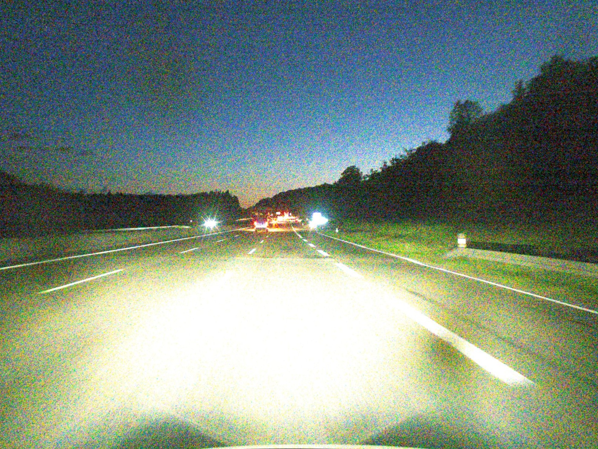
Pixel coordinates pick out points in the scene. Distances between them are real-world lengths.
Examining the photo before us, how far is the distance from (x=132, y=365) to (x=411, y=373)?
3.09 metres

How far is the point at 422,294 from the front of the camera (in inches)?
537

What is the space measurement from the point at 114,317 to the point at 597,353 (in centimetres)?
724

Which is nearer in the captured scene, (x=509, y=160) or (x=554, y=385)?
(x=554, y=385)

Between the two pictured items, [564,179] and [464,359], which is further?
[564,179]

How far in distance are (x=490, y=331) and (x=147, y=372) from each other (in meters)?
5.22

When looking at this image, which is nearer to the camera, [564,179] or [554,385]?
[554,385]

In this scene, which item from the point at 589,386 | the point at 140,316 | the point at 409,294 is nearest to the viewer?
the point at 589,386

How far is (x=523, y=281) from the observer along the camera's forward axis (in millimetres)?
15950

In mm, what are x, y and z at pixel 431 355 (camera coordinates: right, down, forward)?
(1619, 1518, 7396)

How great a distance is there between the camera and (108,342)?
26.7ft

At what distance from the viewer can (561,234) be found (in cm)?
2324

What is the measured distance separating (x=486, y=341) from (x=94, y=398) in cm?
529

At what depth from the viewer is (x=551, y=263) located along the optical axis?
15907 mm

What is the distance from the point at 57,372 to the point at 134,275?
38.2 feet

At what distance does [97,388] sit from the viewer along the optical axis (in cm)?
578

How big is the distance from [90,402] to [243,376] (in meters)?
1.60

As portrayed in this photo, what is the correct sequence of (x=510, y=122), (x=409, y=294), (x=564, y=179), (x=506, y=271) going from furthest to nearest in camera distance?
1. (x=510, y=122)
2. (x=564, y=179)
3. (x=506, y=271)
4. (x=409, y=294)

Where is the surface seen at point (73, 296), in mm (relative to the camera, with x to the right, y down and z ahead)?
(-4836, 1462, 12846)

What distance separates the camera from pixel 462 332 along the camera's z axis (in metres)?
9.02

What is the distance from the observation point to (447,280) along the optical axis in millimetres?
17229

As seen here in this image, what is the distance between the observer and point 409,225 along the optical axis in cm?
5176

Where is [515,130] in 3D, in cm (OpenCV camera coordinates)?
(1793, -745, 5030)
